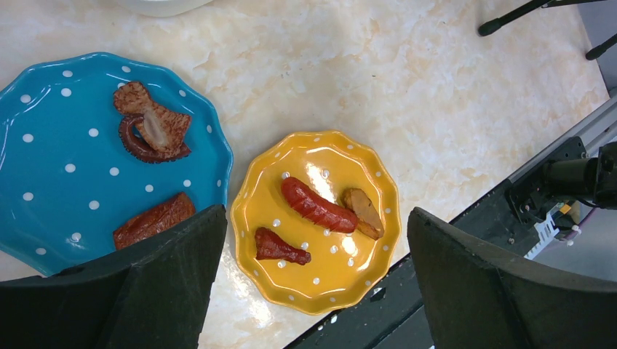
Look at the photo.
Prompt: The yellow plate at (335,163) won't move. To reach it, does the red sausage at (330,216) go up or down in the image?
Response: Up

Prompt: Relative position in the image: is the blue dotted plate at (78,185) right or left of the yellow plate at (335,163)?
Response: Left

Prompt: In terms of the image's left and right, which way does the red sausage go to reach the blue dotted plate at (78,185)?
Response: Left

